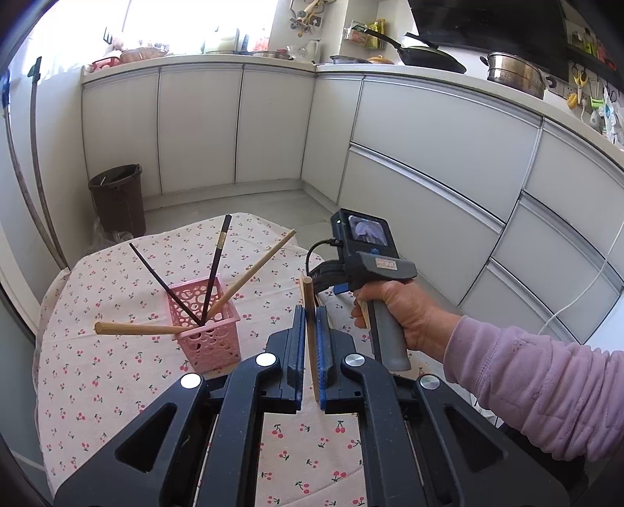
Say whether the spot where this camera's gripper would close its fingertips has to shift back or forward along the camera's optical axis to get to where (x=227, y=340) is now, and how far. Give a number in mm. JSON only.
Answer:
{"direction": "forward", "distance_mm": 120}

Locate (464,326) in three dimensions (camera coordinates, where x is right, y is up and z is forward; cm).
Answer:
(15.2, -7.2, 19.9)

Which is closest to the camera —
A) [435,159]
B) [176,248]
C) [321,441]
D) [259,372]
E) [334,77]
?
[259,372]

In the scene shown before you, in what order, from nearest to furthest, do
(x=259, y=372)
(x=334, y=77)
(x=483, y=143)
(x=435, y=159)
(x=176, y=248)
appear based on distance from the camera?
(x=259, y=372), (x=176, y=248), (x=483, y=143), (x=435, y=159), (x=334, y=77)

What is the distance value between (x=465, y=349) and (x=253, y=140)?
4.055 ft

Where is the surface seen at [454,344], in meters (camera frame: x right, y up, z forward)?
(0.142, -0.089, 0.198)

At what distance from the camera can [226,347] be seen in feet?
0.85

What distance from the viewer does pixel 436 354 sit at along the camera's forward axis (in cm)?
21.8

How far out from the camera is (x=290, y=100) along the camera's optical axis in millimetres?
1064

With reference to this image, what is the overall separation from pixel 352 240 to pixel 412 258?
62.0cm

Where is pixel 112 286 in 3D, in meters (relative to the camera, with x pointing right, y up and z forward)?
(-0.373, -0.058, 0.331)

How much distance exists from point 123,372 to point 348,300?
386mm

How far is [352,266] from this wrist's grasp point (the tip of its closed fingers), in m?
0.15

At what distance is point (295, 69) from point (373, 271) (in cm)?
120.9

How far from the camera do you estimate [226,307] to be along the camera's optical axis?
25.9 cm

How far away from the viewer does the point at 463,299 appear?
660 mm

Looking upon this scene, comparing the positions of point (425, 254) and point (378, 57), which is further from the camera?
point (378, 57)

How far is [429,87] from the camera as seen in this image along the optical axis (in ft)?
1.87

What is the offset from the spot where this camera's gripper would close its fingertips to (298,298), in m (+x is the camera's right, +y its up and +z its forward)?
(-0.022, -0.039, 0.275)

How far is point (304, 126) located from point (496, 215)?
106.4cm

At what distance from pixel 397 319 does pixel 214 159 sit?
1.15 meters

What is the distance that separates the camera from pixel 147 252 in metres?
0.42

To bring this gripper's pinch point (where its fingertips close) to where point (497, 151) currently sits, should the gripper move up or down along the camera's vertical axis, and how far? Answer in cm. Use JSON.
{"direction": "up", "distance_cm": 31.5}

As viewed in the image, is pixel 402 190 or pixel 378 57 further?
pixel 378 57

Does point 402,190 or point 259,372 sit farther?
point 402,190

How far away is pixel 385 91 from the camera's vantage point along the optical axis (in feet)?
2.38

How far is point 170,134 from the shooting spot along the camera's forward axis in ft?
2.85
